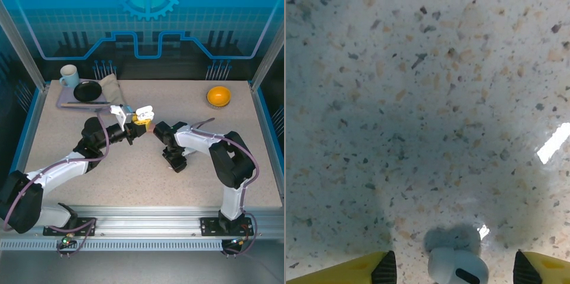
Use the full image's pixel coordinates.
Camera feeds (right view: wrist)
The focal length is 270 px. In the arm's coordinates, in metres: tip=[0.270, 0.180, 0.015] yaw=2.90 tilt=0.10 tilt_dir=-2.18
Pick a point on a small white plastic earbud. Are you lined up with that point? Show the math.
Small white plastic earbud: pixel (459, 272)
Where the gripper would land: (454, 265)
Error right in the picture ≈ 0.001 m
Error up in the picture ≈ 0.000 m
Picture right, in the arm's axes = (cos(yaw), sin(yaw)) = (cos(2.90), sin(2.90)) = (-0.971, 0.239)
Picture up, in the arm's axes = (-sin(yaw), cos(yaw)) = (-0.239, -0.971)
Move = error right × picture right + error up × picture up = 0.001 × (-0.971, 0.239) + 0.000 × (-0.239, -0.971) = (-0.001, 0.000) m
Goal = tip + move = (0.270, 0.180) + (-0.001, 0.000) = (0.269, 0.180) m
Distance to move = √((-0.001)² + 0.000²) = 0.001 m
Lined up (within 0.02 m)? 0.001 < 0.02, so yes
